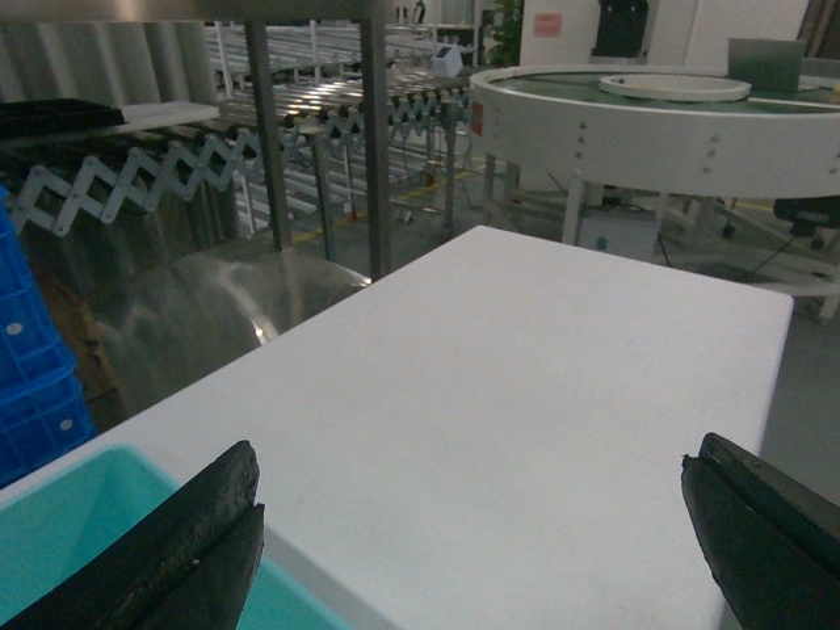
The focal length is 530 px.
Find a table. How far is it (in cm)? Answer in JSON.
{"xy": [525, 381], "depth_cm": 56.2}
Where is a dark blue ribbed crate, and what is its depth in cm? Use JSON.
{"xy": [34, 381], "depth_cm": 47.7}
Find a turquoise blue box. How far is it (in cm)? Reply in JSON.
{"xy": [72, 525], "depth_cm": 31.4}
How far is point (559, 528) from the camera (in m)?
0.40
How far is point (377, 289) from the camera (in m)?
0.74
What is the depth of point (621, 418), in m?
0.51
